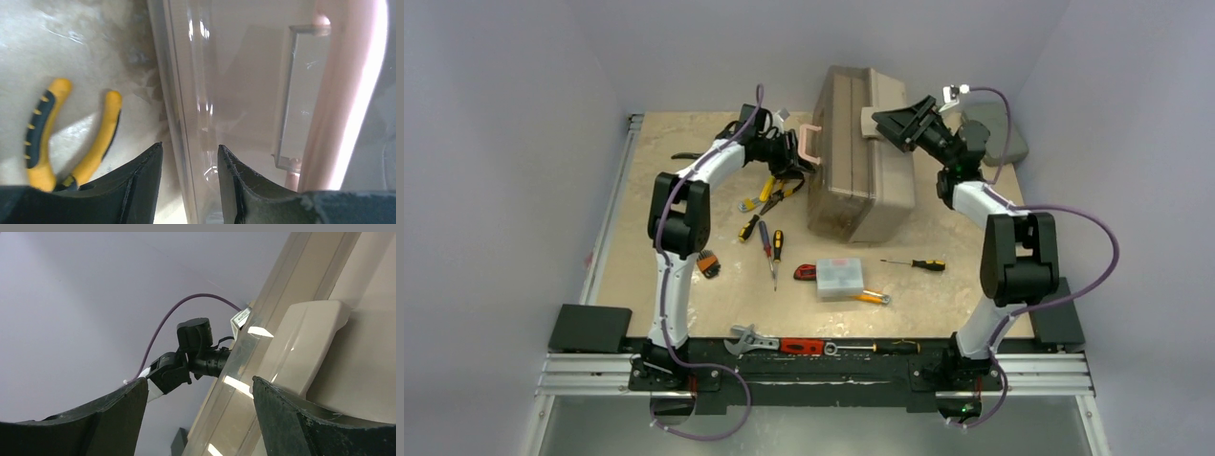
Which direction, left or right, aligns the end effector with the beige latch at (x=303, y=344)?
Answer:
right
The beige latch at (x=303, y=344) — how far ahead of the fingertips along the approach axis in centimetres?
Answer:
2.5
